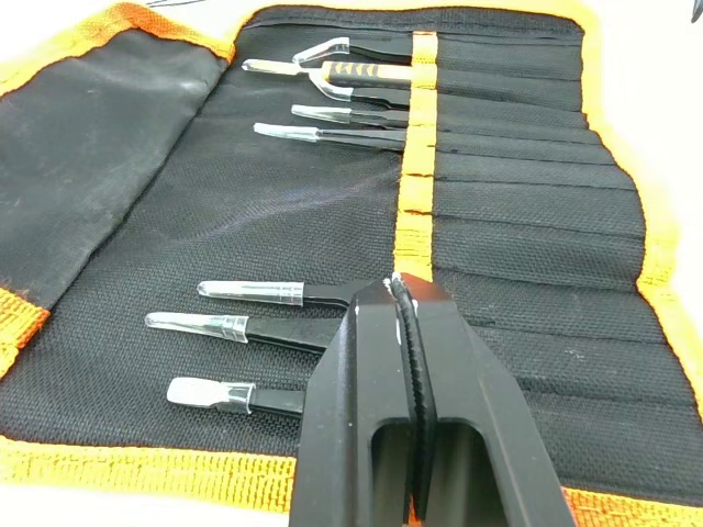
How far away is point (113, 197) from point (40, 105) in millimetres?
56

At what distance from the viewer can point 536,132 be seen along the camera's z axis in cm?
15.9

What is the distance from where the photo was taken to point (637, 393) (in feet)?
0.324

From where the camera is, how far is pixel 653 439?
9.2 cm

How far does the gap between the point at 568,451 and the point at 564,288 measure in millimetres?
45

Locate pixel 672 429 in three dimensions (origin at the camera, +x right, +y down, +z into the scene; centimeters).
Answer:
(7.0, 3.7, 9.4)

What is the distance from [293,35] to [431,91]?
0.246ft

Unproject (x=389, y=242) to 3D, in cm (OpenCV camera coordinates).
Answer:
(1.1, -0.5, 12.7)

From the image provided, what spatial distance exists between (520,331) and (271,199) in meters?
0.085

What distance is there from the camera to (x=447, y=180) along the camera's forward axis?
14.1 centimetres

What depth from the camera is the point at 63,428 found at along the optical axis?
0.318ft

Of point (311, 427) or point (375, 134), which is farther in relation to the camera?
point (375, 134)

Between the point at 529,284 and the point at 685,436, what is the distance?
47 mm

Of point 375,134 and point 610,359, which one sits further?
point 375,134

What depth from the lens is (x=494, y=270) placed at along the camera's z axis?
12.0 cm

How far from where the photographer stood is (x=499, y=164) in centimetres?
14.6

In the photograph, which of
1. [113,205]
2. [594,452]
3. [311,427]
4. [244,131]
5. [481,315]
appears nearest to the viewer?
[311,427]

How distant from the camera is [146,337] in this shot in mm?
111

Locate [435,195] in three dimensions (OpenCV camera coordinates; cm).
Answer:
(2.6, -2.0, 13.6)

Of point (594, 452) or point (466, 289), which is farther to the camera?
point (466, 289)

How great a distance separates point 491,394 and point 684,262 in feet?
0.326

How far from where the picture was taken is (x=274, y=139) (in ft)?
0.538

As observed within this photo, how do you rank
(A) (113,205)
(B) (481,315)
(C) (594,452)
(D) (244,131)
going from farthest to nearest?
(D) (244,131)
(A) (113,205)
(B) (481,315)
(C) (594,452)
